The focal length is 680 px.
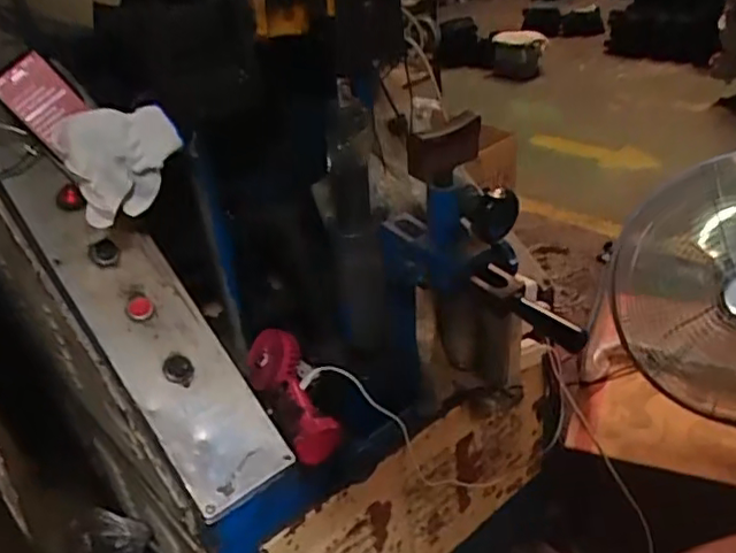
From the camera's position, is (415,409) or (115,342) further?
(415,409)

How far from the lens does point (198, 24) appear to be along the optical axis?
764mm

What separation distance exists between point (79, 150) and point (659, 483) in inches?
46.17

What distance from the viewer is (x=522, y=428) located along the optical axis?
3.928 feet

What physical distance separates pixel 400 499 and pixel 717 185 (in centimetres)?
86.3

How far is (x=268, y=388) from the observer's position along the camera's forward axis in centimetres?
94.7

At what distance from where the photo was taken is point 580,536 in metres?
1.345

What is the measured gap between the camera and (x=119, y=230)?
898mm

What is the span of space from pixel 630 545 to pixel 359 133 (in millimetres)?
1020

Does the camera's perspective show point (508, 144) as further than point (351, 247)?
Yes

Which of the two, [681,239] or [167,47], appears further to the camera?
[681,239]

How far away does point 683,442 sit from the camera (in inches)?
53.74

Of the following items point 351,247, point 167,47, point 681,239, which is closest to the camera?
point 167,47

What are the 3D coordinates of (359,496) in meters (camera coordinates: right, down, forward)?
(-0.011, 0.300, 0.933)

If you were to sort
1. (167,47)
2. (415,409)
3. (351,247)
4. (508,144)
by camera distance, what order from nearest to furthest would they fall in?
(167,47) < (351,247) < (415,409) < (508,144)

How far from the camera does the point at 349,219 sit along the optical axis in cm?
85.4

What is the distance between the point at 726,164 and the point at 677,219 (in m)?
0.133

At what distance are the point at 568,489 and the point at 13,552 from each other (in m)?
1.008

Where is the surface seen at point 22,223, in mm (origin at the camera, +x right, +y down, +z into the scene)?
(-436, -67, 885)

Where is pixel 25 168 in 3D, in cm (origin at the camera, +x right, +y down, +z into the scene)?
(-43.2, -13.7, 88.5)

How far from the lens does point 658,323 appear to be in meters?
1.518

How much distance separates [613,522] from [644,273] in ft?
1.668

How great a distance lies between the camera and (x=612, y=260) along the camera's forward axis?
1.395 meters
